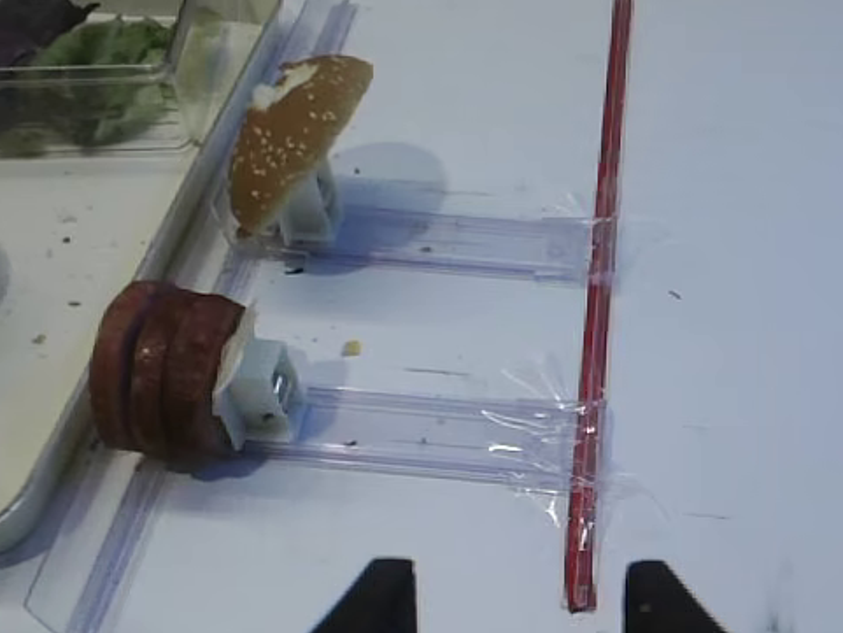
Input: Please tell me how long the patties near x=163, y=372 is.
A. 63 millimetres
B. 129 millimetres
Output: A
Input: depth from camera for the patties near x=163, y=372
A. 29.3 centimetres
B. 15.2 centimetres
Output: A
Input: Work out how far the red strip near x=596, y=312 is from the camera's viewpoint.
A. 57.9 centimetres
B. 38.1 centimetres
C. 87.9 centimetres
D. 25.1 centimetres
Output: B
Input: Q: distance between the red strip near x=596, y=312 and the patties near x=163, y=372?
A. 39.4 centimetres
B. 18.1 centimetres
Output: B
